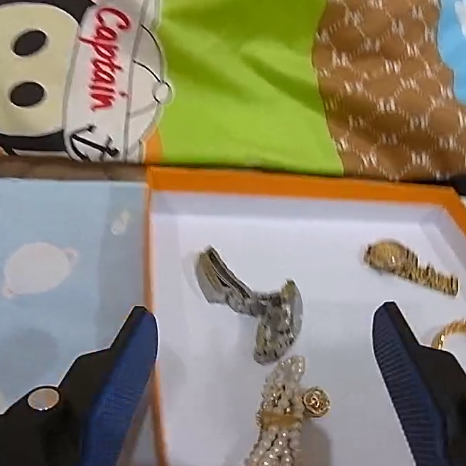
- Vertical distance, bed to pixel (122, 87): 2 cm.
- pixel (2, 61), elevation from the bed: 5 cm.
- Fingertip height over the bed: 6 cm.
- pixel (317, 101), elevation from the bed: 2 cm.
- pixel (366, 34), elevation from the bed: 8 cm.
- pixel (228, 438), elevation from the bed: 0 cm.
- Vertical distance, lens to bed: 17 cm.
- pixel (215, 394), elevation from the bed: 0 cm.
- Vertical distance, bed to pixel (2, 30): 7 cm.
